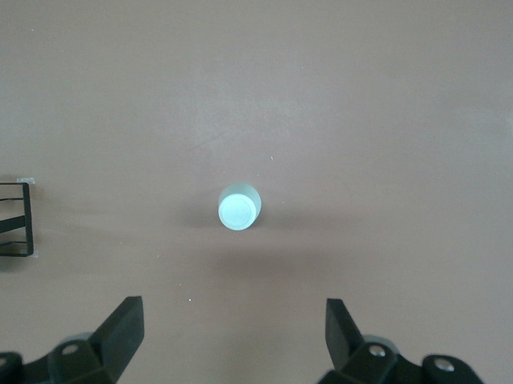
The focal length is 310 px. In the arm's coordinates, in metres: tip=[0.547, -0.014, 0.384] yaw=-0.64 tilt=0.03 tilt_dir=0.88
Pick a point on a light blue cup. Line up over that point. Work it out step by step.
Light blue cup: pixel (239, 199)
Spot straight below the gripper: (249, 215)
Error right in the picture ≈ -0.015 m
Error up in the picture ≈ 0.025 m
Picture right, in the arm's axes = (cos(yaw), sin(yaw)) = (cos(-0.64), sin(-0.64)) = (0.802, -0.597)
Picture up, in the arm's axes = (-sin(yaw), cos(yaw)) = (0.597, 0.802)
Move = error right × picture right + error up × picture up = -0.015 × (0.802, -0.597) + 0.025 × (0.597, 0.802) = (0.003, 0.029) m
New position = tip + move = (0.547, -0.014) + (0.003, 0.029) = (0.550, 0.015) m
Length of the move = √(0.003² + 0.029²) = 0.029 m
Lined up before the move (within 0.02 m)? 0.029 ≥ 0.02, so no
